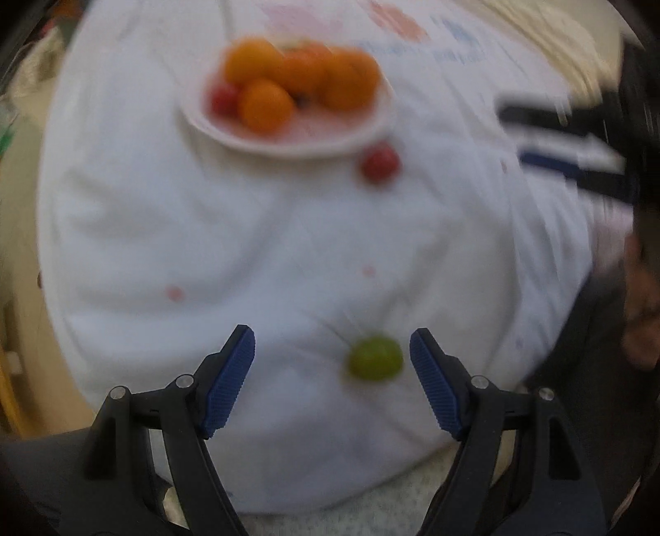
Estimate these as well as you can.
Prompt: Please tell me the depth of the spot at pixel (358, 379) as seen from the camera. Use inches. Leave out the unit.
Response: 5.9

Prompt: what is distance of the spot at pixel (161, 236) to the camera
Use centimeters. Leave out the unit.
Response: 14.3

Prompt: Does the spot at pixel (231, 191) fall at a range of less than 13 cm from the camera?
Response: No

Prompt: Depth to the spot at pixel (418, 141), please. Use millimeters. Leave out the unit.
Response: 208

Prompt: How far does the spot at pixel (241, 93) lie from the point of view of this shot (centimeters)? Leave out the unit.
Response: 16.6

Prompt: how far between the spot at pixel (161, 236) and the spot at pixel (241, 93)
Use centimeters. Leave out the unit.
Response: 13.2

